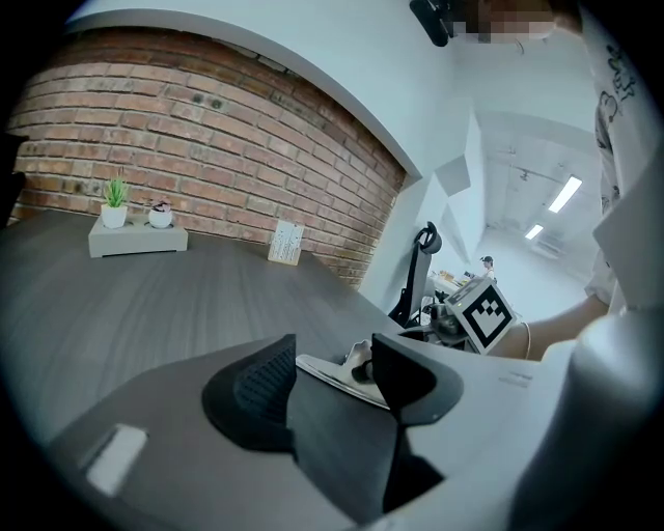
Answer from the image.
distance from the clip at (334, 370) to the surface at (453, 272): 419.9cm
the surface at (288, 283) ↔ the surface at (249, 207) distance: 34.9cm
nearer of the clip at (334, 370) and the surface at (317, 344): the clip at (334, 370)
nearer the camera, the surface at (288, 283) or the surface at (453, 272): the surface at (288, 283)
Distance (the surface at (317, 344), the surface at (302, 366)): 5.6cm
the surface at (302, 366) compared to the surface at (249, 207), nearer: the surface at (302, 366)
